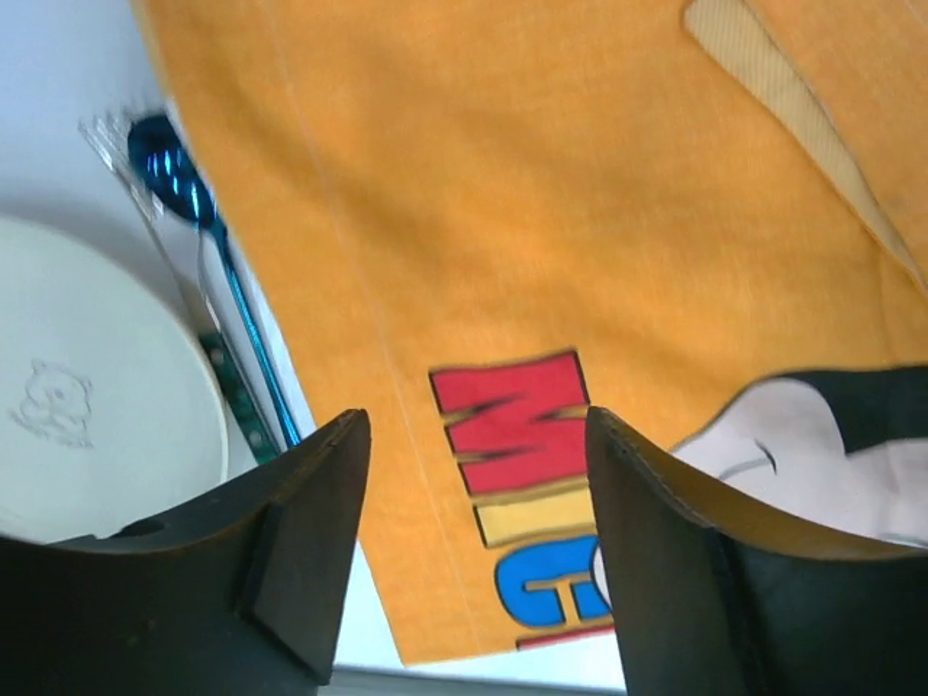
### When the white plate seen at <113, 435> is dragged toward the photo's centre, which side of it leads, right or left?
right

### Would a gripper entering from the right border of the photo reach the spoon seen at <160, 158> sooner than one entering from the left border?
no

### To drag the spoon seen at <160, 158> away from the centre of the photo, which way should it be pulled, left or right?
left

